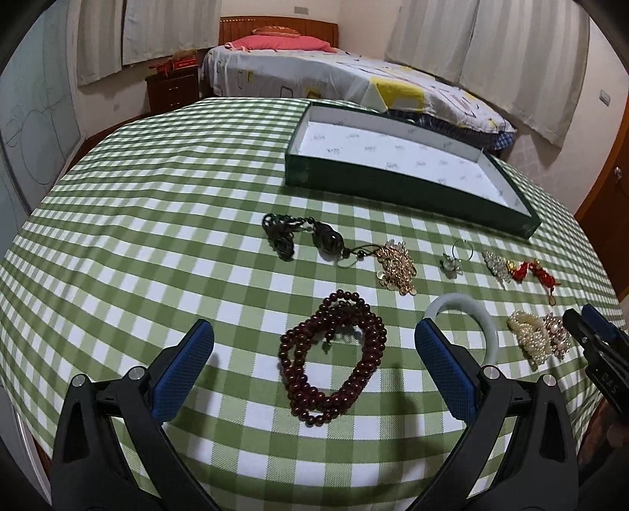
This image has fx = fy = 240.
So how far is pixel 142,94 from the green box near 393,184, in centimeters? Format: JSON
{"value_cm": 249.4}

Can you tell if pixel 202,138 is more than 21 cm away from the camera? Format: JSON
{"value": true}

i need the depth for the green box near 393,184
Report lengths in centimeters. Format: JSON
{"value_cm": 21.2}

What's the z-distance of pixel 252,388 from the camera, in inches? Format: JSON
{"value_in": 4.4}

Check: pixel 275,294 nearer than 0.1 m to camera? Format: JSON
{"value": false}

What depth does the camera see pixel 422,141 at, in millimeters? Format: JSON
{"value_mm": 357}

